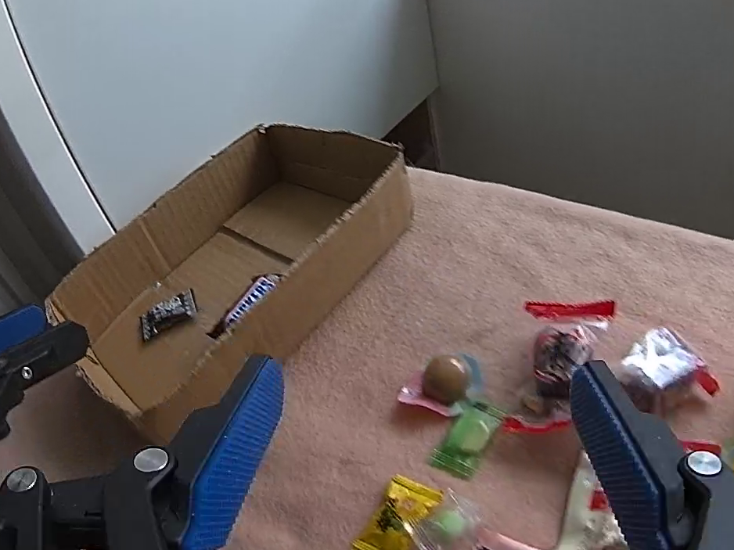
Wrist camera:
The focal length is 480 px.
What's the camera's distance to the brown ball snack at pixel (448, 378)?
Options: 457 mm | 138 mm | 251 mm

251 mm

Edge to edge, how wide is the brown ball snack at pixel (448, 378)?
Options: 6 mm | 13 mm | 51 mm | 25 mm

25 mm

